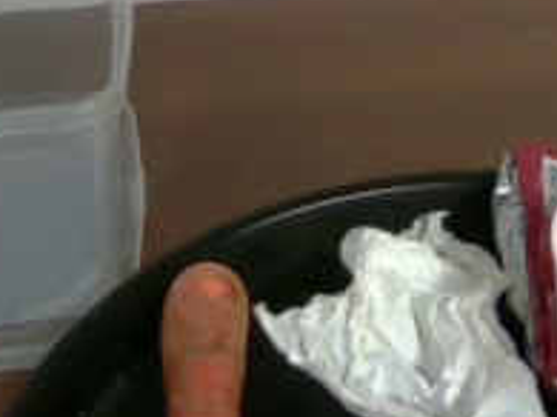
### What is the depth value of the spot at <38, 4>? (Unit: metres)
0.613 m.

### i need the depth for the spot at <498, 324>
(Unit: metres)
0.335 m.

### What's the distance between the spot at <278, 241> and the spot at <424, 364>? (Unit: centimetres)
8.5 cm.

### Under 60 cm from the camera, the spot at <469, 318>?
Yes.

